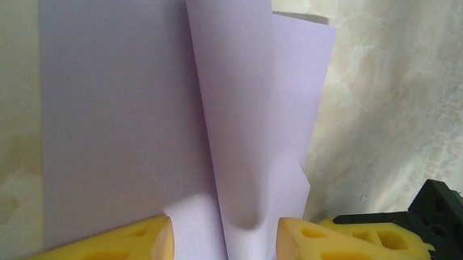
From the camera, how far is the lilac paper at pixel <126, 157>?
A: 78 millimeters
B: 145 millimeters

A

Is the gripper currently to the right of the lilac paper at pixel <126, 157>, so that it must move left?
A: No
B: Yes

B

